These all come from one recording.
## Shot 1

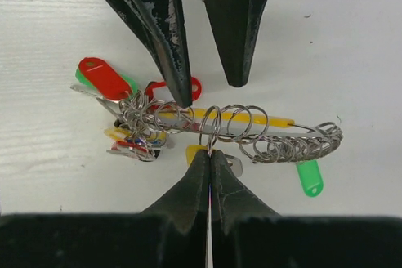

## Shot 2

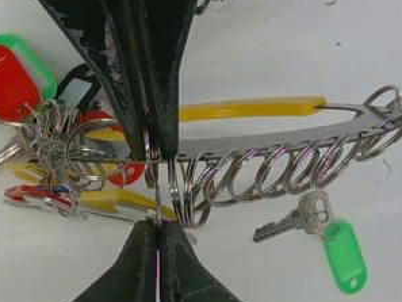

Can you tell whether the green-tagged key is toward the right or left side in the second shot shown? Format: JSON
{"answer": "right"}
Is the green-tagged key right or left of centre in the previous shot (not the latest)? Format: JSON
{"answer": "right"}
